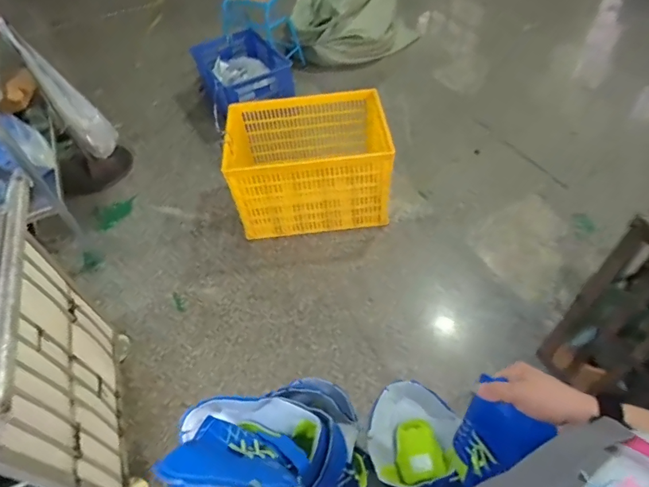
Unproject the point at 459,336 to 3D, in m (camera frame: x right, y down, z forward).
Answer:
(0.493, 0.338, 1.507)

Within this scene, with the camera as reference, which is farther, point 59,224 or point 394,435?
point 59,224

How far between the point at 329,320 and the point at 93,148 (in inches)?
57.36

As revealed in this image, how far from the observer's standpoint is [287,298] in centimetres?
169.7

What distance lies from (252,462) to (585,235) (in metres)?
1.75

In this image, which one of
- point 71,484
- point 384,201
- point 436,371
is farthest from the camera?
point 384,201

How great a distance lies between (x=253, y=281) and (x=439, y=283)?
0.77m

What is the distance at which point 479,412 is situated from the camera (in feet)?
1.69

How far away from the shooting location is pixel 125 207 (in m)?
2.12

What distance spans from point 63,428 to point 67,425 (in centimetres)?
1.6

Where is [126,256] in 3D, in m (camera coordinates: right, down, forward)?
(-0.917, 0.060, 1.932)

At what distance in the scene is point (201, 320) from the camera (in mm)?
1645

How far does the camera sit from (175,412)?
1.42 m

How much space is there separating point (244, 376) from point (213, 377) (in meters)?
0.11

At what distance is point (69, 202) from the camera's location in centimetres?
216.7

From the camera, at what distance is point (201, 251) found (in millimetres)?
1895

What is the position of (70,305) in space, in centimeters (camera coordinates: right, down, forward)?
(-72.3, 17.6, 118.8)

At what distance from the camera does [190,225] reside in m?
2.03

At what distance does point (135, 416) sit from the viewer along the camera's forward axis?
1384 mm

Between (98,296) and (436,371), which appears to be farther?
(98,296)

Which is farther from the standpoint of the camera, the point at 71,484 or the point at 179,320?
the point at 179,320

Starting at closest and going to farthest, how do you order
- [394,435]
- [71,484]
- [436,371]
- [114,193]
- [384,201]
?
1. [394,435]
2. [71,484]
3. [436,371]
4. [384,201]
5. [114,193]

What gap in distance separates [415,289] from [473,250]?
0.35 meters
